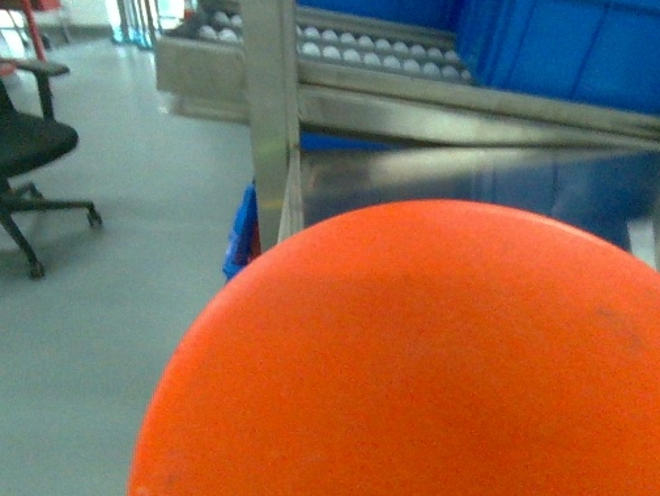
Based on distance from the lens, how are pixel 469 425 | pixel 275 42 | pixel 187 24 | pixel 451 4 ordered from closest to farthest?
pixel 469 425 → pixel 275 42 → pixel 187 24 → pixel 451 4

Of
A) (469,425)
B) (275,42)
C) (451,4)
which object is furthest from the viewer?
(451,4)

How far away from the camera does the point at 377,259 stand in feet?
0.26

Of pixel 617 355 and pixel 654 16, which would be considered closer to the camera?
pixel 617 355

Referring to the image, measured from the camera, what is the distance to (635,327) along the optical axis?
0.231 feet

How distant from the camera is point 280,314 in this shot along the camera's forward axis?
7.3cm

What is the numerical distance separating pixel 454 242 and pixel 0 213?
2.21 meters

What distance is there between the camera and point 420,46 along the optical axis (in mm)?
1113

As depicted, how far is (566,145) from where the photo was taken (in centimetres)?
75.4

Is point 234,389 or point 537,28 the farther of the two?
point 537,28

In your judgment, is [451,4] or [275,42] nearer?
[275,42]

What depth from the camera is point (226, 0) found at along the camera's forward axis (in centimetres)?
107.4

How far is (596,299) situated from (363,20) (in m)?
1.17

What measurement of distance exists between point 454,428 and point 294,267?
3.2 centimetres

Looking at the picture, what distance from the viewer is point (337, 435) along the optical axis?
0.207 ft

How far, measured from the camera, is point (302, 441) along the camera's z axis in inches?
2.49

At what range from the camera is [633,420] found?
0.206 ft

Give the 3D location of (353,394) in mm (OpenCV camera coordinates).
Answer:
(3, 18, 66)

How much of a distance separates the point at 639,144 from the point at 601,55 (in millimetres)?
142

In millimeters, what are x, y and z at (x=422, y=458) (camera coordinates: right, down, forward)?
(11, 25, 62)

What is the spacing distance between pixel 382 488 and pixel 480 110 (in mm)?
760

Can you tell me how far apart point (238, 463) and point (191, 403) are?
0.01 metres

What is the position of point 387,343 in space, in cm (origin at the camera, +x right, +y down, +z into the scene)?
(0.7, 1.3, 6.9)
